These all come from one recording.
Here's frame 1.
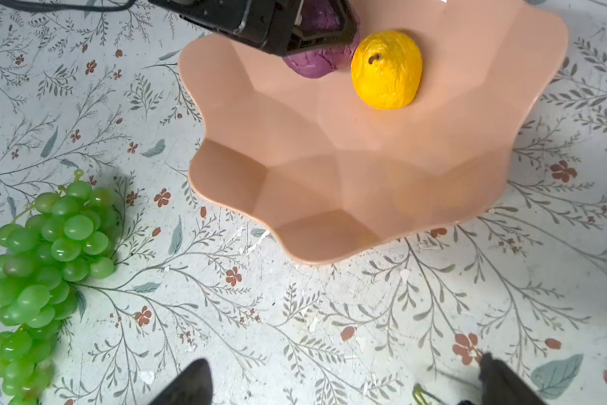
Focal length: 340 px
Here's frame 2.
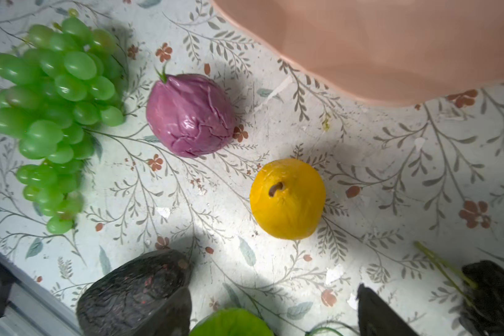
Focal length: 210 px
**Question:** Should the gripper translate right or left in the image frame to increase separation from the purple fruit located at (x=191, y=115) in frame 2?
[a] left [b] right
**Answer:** b

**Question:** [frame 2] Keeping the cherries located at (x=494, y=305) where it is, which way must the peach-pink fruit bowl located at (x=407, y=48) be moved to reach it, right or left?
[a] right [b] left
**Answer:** a

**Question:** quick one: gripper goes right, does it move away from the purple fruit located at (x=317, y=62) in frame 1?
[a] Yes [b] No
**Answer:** a

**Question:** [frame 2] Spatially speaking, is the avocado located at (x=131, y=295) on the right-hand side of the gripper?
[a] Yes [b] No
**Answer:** b

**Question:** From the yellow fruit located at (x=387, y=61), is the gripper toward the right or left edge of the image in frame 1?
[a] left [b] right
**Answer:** a

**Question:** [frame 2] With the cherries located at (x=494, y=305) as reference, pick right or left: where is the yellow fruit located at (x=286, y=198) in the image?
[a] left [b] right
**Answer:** a

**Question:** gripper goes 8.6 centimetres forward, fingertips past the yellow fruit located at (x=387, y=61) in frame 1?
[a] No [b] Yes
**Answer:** a

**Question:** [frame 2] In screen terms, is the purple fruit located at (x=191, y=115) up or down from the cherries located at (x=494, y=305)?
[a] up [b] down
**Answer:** a

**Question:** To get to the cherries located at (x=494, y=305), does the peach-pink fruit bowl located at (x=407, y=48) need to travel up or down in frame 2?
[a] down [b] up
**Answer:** a

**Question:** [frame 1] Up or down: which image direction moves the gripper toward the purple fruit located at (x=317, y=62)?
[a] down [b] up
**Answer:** b

